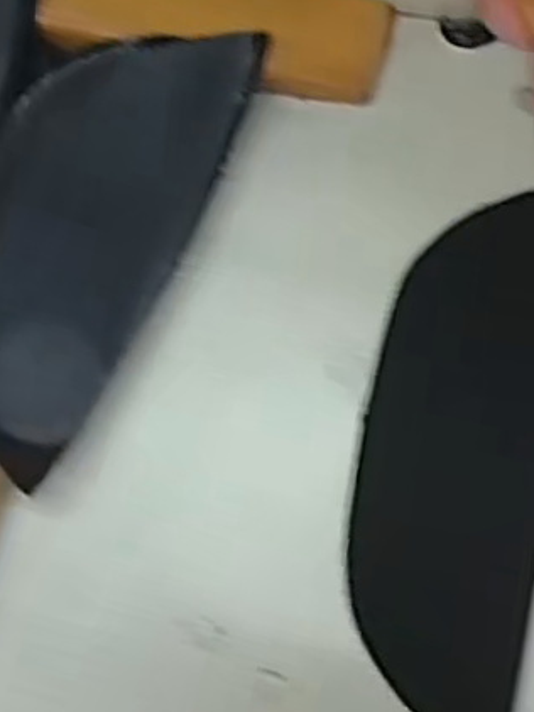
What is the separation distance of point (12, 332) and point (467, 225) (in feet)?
0.400

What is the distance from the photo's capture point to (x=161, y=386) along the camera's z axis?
264 millimetres

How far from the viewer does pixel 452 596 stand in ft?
0.795

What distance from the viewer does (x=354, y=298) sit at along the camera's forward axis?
0.268 metres

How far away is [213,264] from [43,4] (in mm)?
97

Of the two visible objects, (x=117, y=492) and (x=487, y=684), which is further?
(x=117, y=492)

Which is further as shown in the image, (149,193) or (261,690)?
(149,193)

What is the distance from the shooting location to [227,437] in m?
0.259

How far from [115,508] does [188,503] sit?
0.058 feet

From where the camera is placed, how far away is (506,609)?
0.783 feet

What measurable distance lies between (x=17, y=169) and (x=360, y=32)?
0.344ft

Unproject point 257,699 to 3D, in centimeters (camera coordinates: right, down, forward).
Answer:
(-0.2, 7.6, 24.2)

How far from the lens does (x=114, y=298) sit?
0.271 metres

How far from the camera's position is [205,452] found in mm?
259

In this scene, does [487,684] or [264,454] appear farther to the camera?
[264,454]

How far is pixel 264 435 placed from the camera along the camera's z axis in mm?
259

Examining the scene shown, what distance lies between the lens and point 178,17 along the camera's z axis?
292 mm

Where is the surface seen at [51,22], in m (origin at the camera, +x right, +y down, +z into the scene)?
(-0.064, -0.098, 0.297)

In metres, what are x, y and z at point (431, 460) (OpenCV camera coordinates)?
(0.040, 0.025, 0.253)

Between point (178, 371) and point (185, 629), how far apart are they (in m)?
0.061

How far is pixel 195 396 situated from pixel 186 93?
86mm
